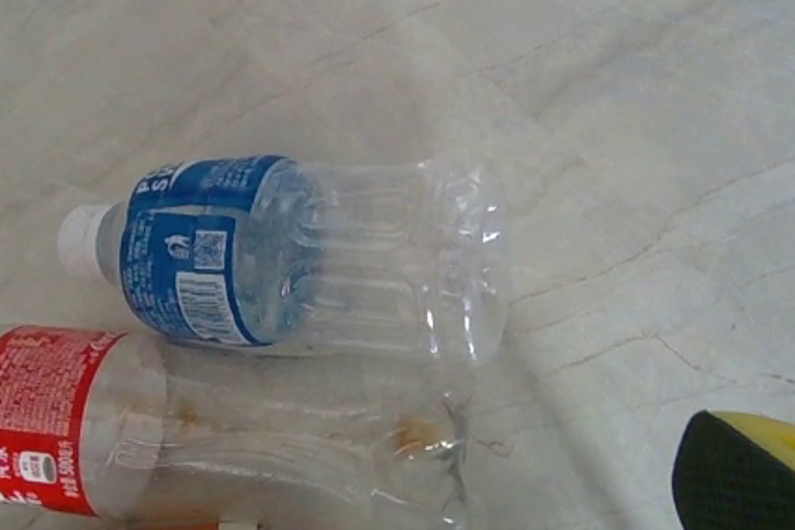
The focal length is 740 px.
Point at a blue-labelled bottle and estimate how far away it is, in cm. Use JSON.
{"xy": [275, 254], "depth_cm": 22.1}
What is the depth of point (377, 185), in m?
0.219
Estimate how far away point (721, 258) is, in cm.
24.5
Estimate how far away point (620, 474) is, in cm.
24.1
